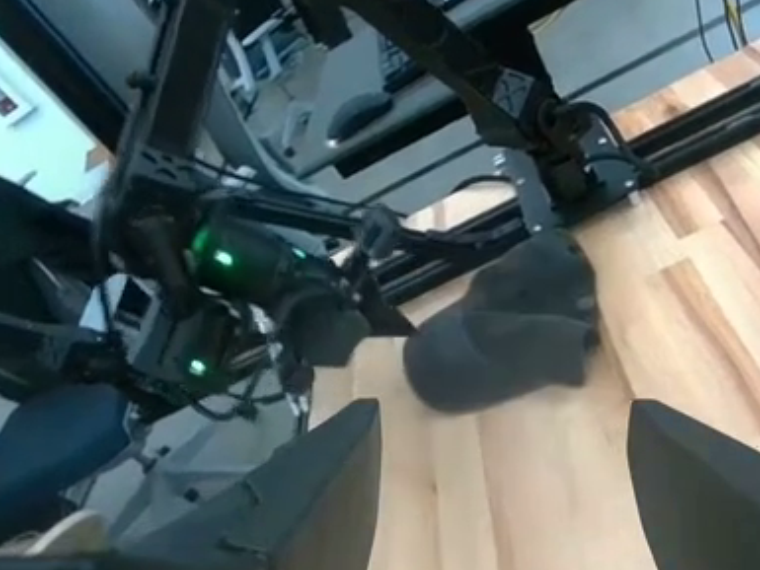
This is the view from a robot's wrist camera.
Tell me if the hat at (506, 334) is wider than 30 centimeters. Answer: nope
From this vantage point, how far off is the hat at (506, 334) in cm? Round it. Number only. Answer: 58
